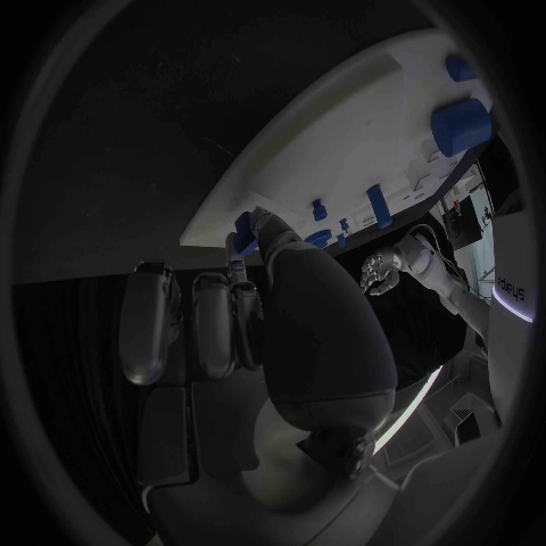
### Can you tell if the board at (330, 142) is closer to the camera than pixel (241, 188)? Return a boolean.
True

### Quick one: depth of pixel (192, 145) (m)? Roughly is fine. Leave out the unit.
0.08

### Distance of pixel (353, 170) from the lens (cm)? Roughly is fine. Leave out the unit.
11

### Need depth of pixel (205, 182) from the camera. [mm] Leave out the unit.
108

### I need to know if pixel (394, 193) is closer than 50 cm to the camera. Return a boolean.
True

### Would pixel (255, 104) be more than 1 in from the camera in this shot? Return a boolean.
True

